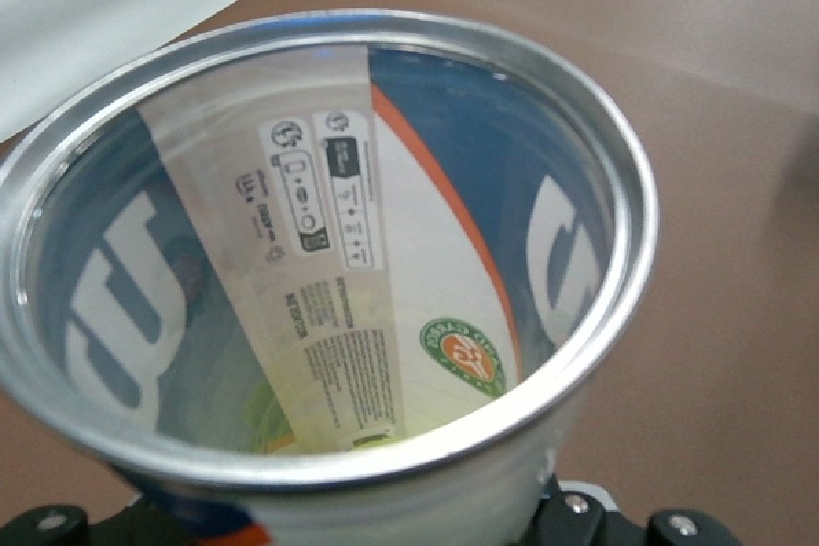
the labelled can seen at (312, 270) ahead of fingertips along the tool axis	0.01 meters.
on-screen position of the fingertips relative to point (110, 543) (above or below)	Above.
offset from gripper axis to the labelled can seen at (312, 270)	Left 0.02 meters / up 0.06 meters.
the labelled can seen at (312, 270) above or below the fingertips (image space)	Above.
